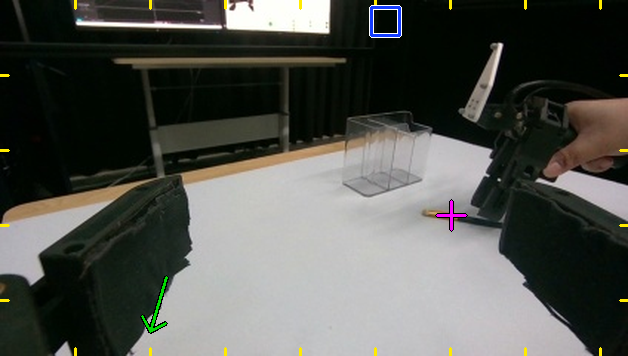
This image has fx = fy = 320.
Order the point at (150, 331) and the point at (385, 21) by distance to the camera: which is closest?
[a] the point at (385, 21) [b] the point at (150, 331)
[b]
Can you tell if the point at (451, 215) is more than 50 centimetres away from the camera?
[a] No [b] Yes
[a]
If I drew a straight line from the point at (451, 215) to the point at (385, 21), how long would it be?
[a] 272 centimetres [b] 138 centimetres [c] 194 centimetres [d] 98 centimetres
[b]
